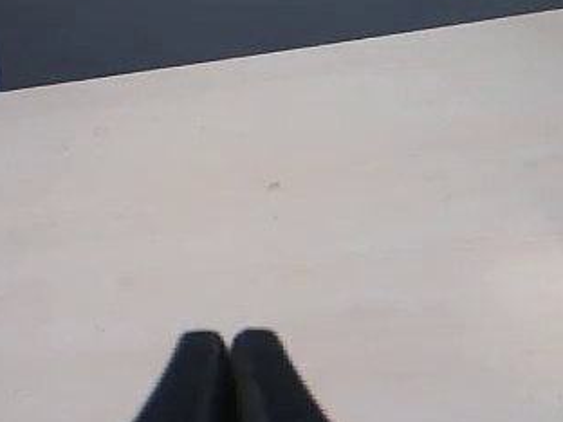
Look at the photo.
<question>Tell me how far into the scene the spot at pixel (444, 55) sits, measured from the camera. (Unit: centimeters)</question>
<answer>Approximately 66.7 cm</answer>
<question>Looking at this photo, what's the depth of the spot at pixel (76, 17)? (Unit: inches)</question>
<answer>Approximately 41.0 in</answer>
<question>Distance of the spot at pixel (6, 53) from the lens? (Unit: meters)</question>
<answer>Approximately 1.061 m</answer>
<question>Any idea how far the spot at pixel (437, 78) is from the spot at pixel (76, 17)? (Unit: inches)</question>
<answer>Approximately 22.0 in</answer>
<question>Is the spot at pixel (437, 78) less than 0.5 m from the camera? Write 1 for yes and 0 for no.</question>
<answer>0</answer>
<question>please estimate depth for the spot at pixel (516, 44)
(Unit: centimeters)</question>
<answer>Approximately 66.7 cm</answer>
